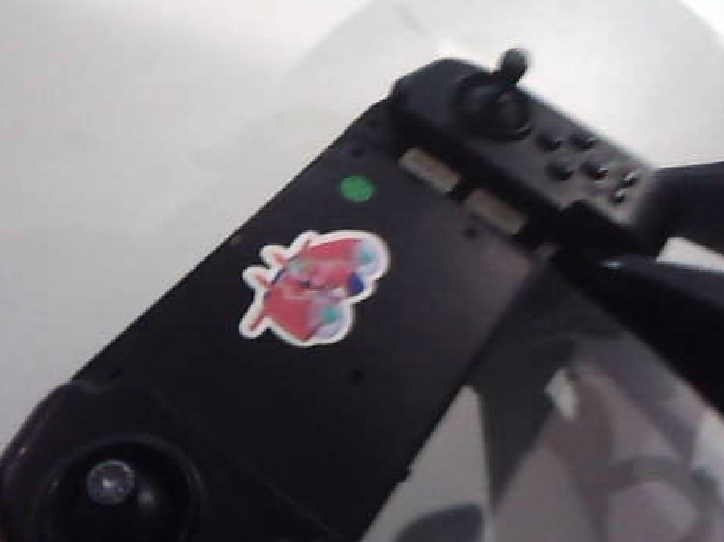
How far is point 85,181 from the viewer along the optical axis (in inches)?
8.87

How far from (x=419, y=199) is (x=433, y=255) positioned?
2.1 cm

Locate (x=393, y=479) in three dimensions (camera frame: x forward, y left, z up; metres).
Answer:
(0.183, -0.008, -0.053)

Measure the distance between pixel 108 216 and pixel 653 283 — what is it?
16.8 cm

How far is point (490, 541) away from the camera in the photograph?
219mm

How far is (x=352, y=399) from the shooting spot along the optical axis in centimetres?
19.0

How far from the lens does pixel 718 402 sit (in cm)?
22.1

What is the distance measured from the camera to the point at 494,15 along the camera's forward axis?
33.5 centimetres

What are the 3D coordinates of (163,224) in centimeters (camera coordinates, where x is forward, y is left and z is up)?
(22.8, 6.3, 1.5)

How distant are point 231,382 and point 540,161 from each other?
0.12 metres

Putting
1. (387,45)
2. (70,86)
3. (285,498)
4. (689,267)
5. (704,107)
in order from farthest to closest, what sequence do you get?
(704,107)
(387,45)
(70,86)
(689,267)
(285,498)

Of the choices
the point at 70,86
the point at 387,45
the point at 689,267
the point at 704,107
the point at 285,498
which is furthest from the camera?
the point at 704,107

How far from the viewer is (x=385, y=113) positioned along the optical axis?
24.3 cm

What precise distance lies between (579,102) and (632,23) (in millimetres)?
77

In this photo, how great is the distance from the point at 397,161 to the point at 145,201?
8.1cm

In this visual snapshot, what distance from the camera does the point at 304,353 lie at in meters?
0.19

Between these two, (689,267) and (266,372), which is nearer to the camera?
(266,372)

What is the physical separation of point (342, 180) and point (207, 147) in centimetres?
5.3

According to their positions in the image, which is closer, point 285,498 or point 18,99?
point 285,498

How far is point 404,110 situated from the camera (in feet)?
0.78

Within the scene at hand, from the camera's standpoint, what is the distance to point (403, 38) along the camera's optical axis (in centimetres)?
30.6

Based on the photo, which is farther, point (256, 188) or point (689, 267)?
point (256, 188)

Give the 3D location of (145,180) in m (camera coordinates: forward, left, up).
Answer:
(0.233, 0.069, 0.029)
